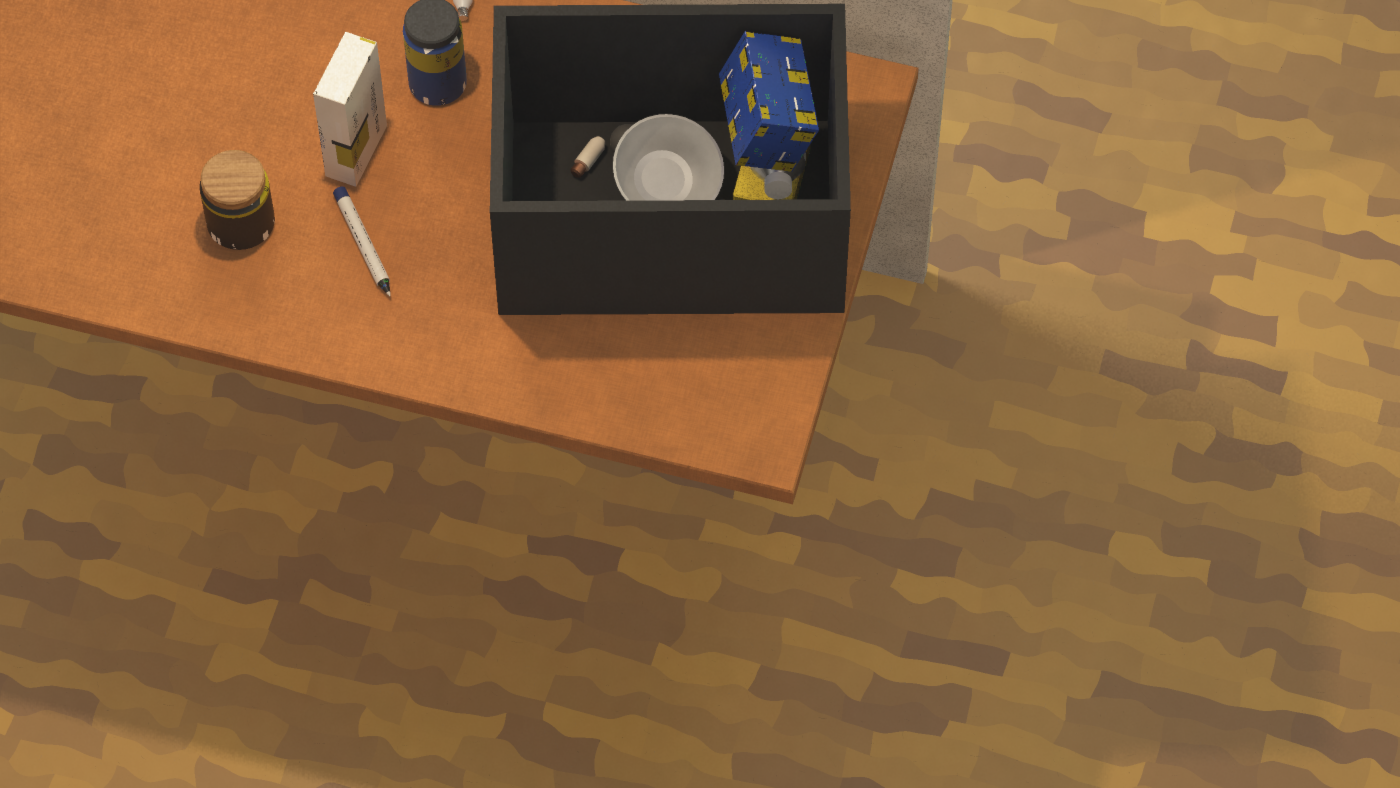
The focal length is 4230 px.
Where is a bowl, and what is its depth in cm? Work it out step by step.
Location: (668, 161)
Endpoints: (613, 158), (721, 156)
Size in the image = sqrt((721 - 613)**2 + (158 - 156)**2) = 108 px
Actual size ~ 12.0 cm
Distance from the camera = focal length * actual size / size in the image = 4230 * 12.0 / 108 = 470.0 cm
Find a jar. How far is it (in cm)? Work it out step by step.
Location: (434, 52)
Endpoints: (405, 55), (463, 49)
Size in the image = sqrt((463 - 405)**2 + (55 - 49)**2) = 58 px
Actual size ~ 6.5 cm
Distance from the camera = focal length * actual size / size in the image = 4230 * 6.5 / 58 = 474.1 cm
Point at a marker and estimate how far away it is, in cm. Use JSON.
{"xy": [362, 239], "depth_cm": 467.6}
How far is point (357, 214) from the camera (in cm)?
469.5
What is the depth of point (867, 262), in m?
5.443
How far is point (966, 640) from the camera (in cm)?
521.2
